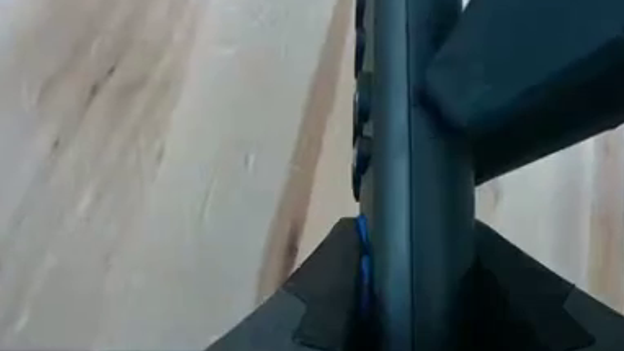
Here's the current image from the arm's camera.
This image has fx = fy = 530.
Relative to the camera, the remote seen at (401, 95) sits at a depth of 8.7 cm.
In camera coordinates, the point at (59, 118) has a depth of 11.3 cm.
The remote seen at (401, 95) and the point at (268, 115) sit about 6.6 cm from each other.
